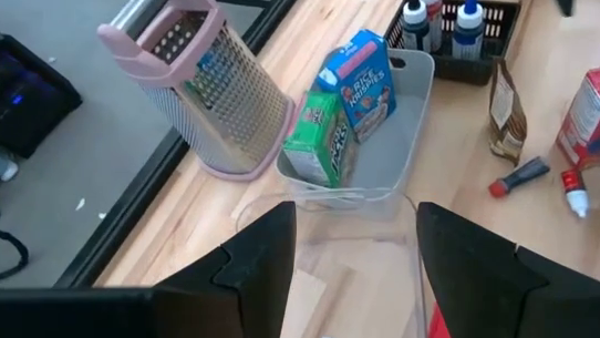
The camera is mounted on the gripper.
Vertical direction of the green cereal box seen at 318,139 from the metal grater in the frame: down
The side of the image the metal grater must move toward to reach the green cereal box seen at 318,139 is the right.
